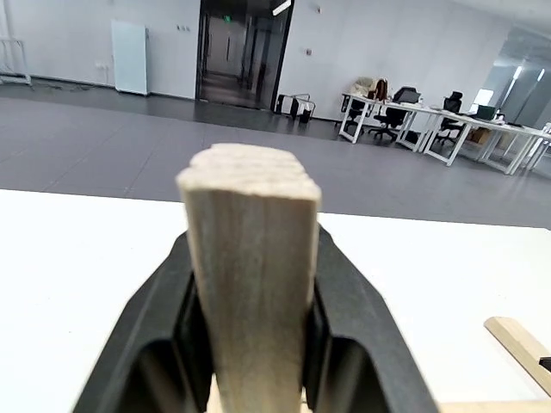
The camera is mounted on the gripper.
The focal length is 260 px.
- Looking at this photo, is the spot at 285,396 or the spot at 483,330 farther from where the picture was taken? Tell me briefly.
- The spot at 483,330, by depth.
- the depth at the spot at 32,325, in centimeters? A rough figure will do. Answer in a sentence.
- It's roughly 24 cm from the lens.
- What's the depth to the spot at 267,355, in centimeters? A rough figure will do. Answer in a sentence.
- The depth is 6 cm.
